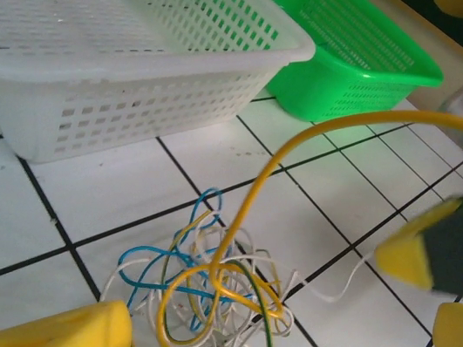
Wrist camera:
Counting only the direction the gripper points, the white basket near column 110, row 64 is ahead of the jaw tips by 11 centimetres.
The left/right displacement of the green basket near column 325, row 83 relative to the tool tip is 5 centimetres to the right.
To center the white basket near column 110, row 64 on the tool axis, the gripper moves 8 centimetres to the left and 5 centimetres up.
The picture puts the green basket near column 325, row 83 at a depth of 36 centimetres.
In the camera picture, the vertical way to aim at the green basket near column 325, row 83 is up.
